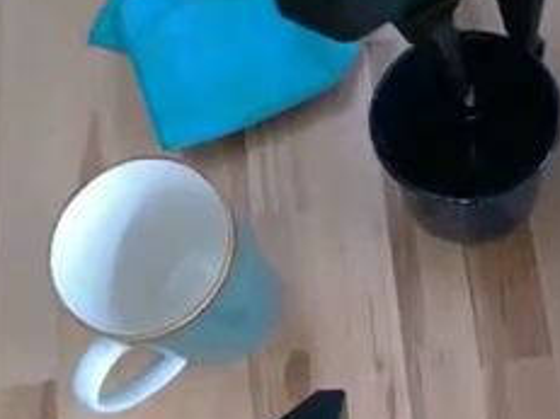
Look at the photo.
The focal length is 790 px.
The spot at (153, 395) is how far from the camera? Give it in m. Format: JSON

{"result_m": 0.501}

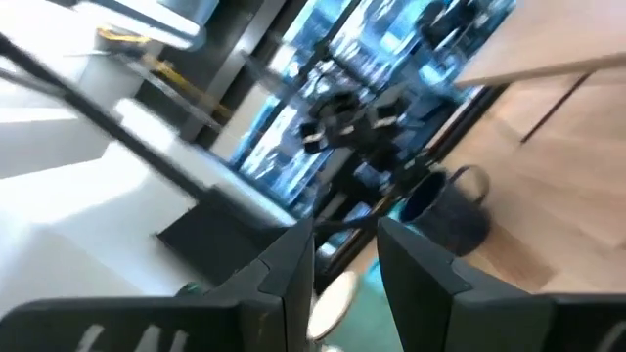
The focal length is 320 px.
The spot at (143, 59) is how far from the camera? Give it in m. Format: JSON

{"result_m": 3.159}

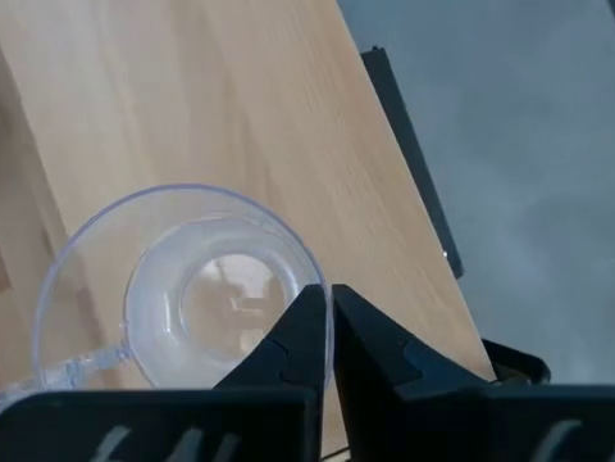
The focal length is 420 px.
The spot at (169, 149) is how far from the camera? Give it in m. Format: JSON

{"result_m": 0.237}

